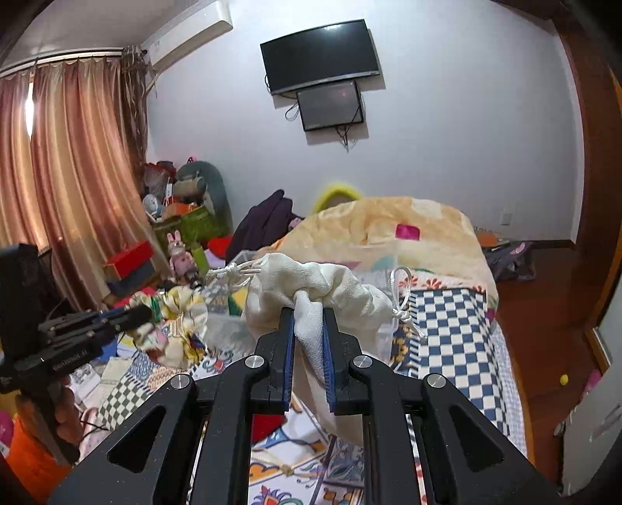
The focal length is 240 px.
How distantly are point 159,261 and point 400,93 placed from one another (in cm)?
212.0

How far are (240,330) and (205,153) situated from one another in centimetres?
190.2

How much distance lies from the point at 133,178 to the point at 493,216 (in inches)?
113.02

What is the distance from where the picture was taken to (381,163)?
4.699ft

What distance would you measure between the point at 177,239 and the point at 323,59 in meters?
1.385

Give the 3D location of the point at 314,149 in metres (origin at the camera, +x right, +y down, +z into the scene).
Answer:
(0.071, -0.733, 1.516)

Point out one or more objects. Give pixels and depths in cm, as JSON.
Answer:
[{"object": "cream drawstring pouch", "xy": [311, 295], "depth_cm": 12.5}, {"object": "scrunchie", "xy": [175, 330], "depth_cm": 18.3}, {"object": "heaped peach blanket", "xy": [388, 229], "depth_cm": 76.6}, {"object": "bed", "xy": [446, 330], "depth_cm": 25.1}]

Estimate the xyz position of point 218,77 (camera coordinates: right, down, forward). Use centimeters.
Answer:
(-66.2, -139.9, 138.9)

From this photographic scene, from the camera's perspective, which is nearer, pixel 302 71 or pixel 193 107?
pixel 302 71

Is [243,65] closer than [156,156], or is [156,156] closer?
[243,65]

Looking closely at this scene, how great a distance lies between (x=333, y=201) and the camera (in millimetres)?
1639

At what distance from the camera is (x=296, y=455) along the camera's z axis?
0.166m

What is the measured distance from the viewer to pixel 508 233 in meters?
1.331

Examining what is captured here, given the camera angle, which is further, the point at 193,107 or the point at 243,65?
the point at 193,107

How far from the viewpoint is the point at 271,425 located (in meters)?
0.196

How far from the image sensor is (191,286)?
40.43 inches

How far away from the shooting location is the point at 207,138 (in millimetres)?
1668

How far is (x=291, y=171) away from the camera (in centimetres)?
163.6
